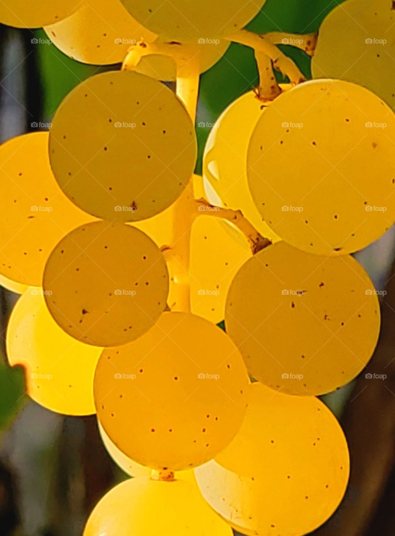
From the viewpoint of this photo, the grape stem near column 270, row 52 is 10.9 centimeters away.
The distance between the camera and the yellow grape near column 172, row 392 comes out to 10.5 centimeters.
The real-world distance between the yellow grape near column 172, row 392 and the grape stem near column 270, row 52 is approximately 3.7 centimeters.
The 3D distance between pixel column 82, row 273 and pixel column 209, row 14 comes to 2.8 centimeters.
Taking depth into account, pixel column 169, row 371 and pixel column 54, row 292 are 1.4 centimeters apart.
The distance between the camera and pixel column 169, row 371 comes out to 10.5 centimeters.
